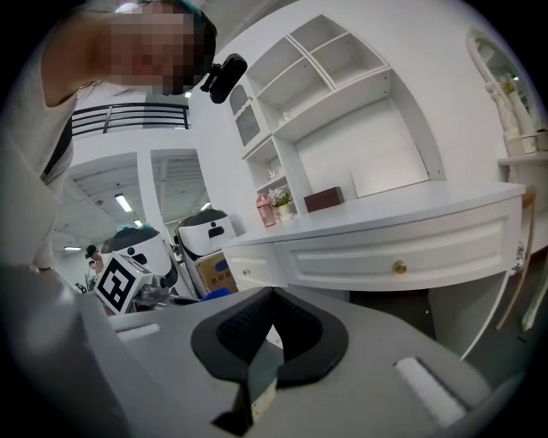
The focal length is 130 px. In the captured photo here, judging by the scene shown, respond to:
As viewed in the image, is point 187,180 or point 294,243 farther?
point 187,180

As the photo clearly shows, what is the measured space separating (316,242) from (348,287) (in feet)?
0.442

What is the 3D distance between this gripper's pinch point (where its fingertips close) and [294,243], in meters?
0.226

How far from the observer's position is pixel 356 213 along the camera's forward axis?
0.991 ft

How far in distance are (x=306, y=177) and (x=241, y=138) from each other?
1.795 ft

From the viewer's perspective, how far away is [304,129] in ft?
2.317

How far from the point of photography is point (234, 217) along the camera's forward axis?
1.606m

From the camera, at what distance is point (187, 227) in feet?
3.602

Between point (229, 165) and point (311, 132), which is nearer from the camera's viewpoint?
point (311, 132)

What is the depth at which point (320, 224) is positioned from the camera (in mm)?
327

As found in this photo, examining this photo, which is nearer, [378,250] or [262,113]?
[378,250]

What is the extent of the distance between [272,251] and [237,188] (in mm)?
1186

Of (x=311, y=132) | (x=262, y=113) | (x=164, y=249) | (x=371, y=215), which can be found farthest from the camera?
(x=164, y=249)

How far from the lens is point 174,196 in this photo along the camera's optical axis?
3.730 metres

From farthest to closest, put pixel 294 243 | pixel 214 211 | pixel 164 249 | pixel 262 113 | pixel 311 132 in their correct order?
pixel 214 211
pixel 164 249
pixel 311 132
pixel 262 113
pixel 294 243

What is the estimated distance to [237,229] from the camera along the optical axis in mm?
1633

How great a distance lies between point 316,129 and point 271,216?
2.127 feet

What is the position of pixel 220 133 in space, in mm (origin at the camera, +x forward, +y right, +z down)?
(1353, -671, -1084)

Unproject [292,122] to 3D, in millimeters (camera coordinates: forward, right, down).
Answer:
(609, 97, -539)

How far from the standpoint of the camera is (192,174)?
3.017m

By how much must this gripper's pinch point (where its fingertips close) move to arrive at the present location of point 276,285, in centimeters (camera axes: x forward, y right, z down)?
(32.3, 1.2, 17.8)

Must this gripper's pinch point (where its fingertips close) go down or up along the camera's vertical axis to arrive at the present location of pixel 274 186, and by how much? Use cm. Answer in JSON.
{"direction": "up", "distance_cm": 27.2}

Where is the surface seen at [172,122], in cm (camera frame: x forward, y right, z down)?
(179.6, -203.4, -194.8)

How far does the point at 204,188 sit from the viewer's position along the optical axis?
418.9 cm

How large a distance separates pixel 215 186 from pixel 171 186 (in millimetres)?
2516

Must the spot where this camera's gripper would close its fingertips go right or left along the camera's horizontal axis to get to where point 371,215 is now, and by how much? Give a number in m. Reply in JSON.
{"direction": "right", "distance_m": 0.210}

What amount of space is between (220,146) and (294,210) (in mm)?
1325
